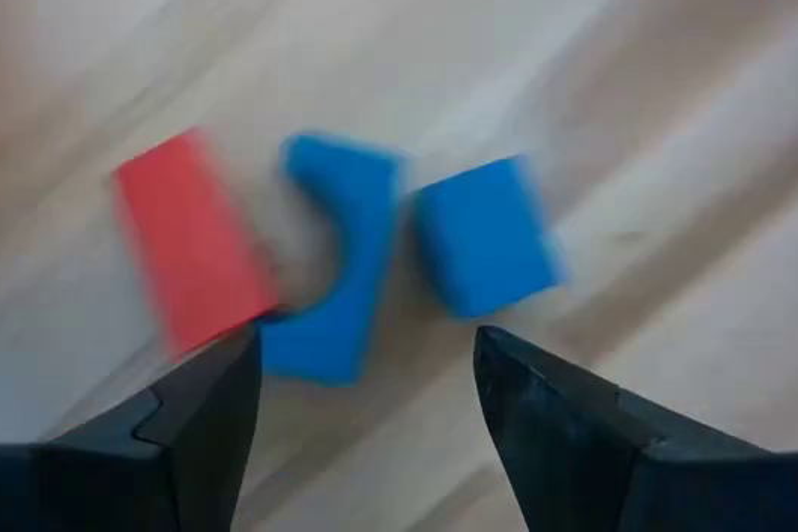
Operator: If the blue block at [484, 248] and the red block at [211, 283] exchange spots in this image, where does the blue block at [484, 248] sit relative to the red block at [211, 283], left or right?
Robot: left
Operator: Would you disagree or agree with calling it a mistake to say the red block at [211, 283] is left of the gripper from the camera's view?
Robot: disagree
